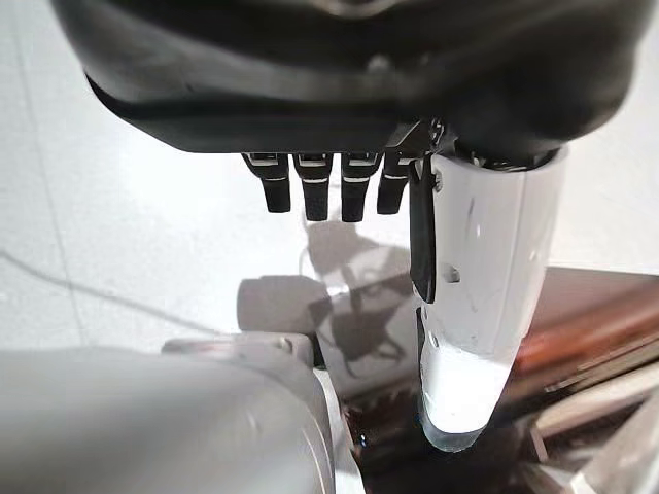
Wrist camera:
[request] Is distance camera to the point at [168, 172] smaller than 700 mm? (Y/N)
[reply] Y
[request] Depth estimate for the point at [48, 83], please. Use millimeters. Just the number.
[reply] 579
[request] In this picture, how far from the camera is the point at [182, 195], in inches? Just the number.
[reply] 22.8
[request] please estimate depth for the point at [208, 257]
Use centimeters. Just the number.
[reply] 56.8
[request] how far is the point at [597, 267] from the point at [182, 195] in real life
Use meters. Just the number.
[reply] 0.767
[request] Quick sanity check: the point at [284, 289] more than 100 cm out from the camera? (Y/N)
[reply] N
